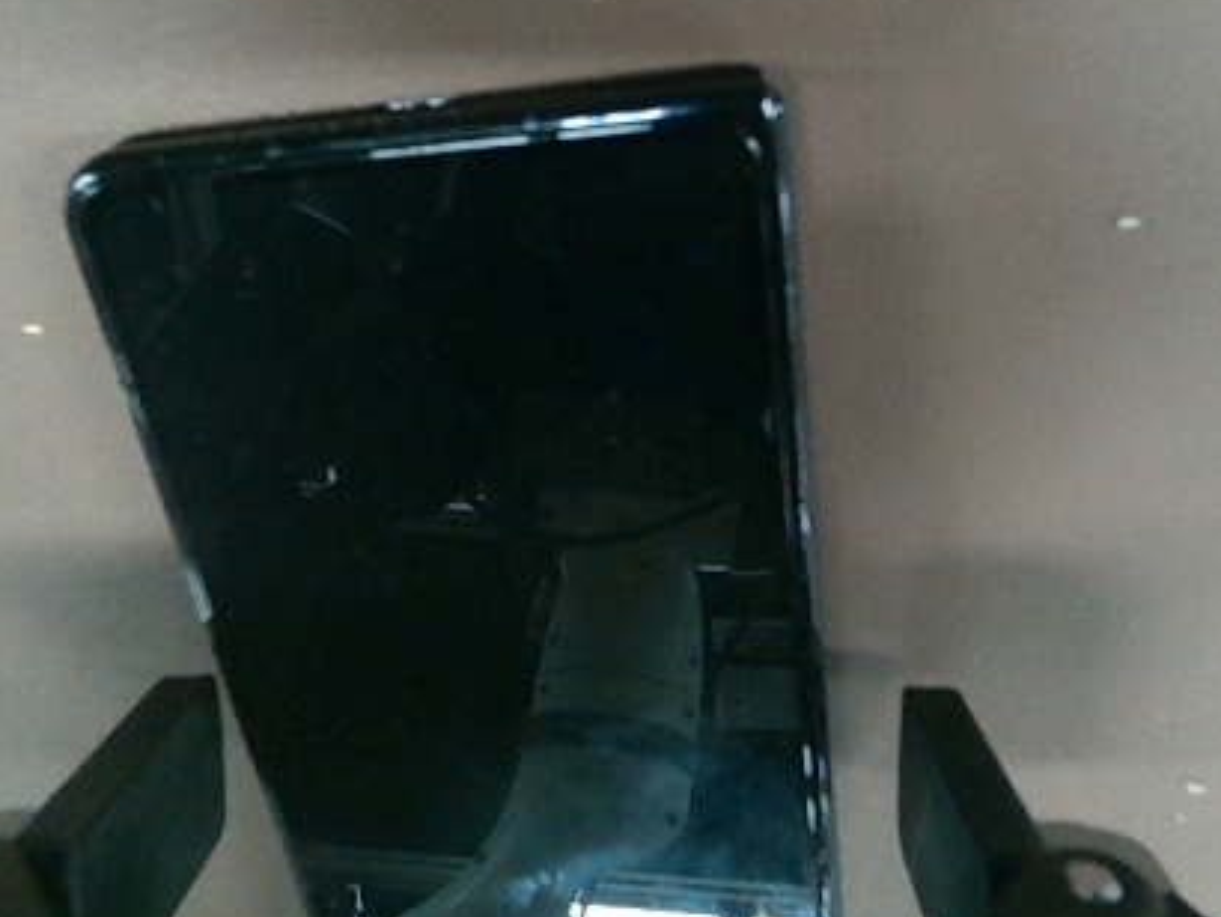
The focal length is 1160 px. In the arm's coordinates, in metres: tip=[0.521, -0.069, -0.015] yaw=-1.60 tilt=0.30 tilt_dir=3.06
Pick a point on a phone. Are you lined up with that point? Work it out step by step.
Phone: pixel (457, 355)
Spot straight below the gripper: (571, 712)
Offset right in the image ≈ -0.009 m
Offset up in the image ≈ 0.067 m
Image right, in the arm's axes = (cos(yaw), sin(yaw)) = (cos(-1.60), sin(-1.60)) = (-0.029, -1.000)
Image up, in the arm's axes = (-sin(yaw), cos(yaw)) = (1.000, -0.029)
Move = offset right × image right + offset up × image up = -0.009 × (-0.029, -1.000) + 0.067 × (1.000, -0.029) = (0.067, 0.007) m
Target = tip + move = (0.521, -0.069) + (0.067, 0.007) = (0.588, -0.062) m
Length of the move = √(0.067² + 0.007²) = 0.067 m
Lined up (within 0.02 m)? 0.067 ≥ 0.02, so no
